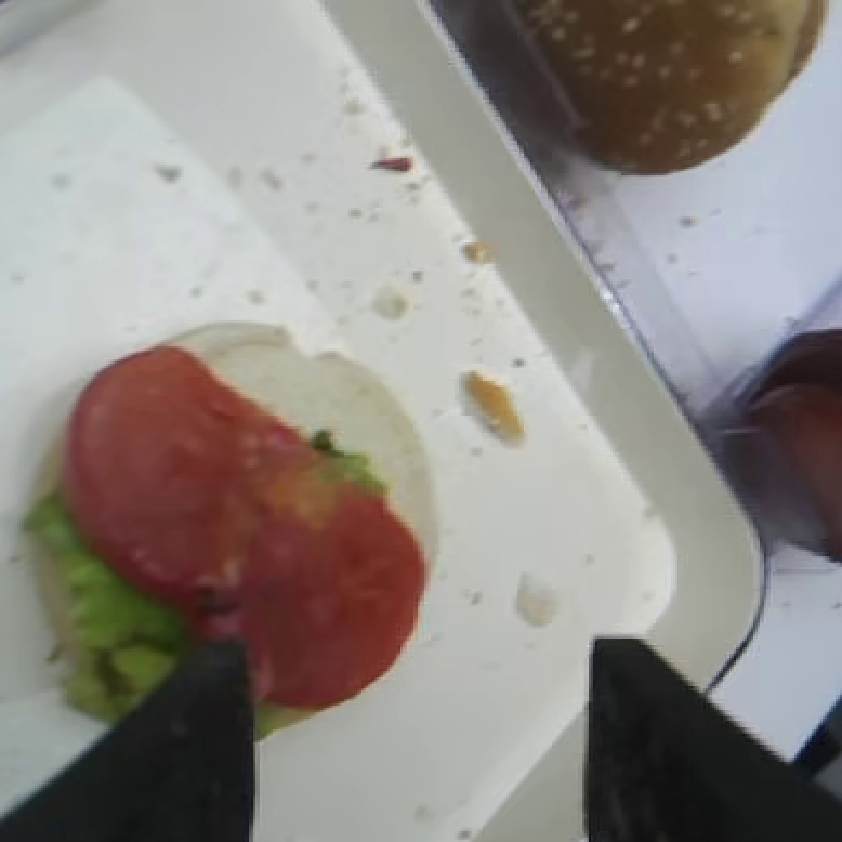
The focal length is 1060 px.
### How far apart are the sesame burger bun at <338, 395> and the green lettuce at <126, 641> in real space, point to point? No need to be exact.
They're about 7 cm apart.

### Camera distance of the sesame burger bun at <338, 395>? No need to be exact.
The sesame burger bun at <338, 395> sits about 24 cm away.

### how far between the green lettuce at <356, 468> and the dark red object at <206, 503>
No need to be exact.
approx 4 cm

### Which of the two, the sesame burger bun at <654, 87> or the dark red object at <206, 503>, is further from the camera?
The sesame burger bun is the more distant one.

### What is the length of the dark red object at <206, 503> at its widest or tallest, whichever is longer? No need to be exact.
I'd guess 8 cm.

